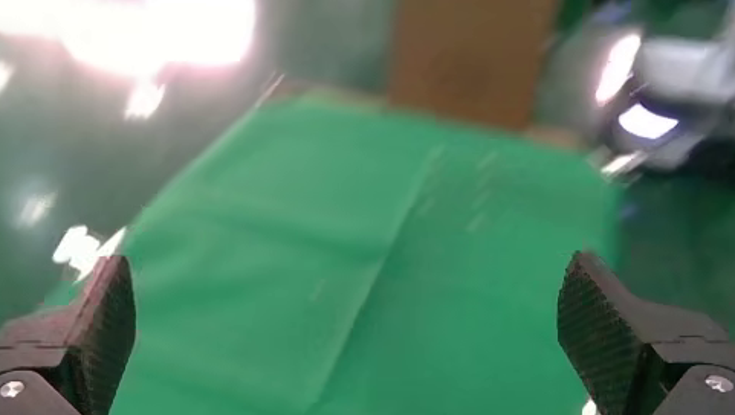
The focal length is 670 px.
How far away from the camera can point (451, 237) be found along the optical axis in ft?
2.751

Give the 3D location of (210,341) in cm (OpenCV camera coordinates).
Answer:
(-16.1, 13.6, 66.0)

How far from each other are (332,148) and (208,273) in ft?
0.976

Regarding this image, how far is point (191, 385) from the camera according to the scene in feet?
2.021

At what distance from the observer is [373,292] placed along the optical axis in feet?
2.434

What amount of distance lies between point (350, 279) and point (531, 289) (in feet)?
0.682

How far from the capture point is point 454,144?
3.275 feet

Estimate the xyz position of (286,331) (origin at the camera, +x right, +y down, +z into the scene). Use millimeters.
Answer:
(-85, 130, 683)

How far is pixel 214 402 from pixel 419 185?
1.407 feet

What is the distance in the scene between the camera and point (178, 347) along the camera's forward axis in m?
0.650

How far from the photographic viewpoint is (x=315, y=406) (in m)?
0.618

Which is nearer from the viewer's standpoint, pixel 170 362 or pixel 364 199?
pixel 170 362

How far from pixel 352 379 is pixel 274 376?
0.251 ft

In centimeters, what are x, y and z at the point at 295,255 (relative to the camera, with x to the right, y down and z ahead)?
(-8.6, 5.7, 77.5)

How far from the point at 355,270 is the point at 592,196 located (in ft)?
1.226

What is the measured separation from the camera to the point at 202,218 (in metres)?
0.806

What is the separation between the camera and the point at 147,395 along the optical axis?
0.600 m

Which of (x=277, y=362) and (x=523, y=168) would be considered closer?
(x=277, y=362)

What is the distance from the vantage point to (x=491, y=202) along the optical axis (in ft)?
2.949

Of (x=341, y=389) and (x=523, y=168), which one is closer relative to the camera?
(x=341, y=389)

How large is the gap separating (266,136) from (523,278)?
16.11 inches
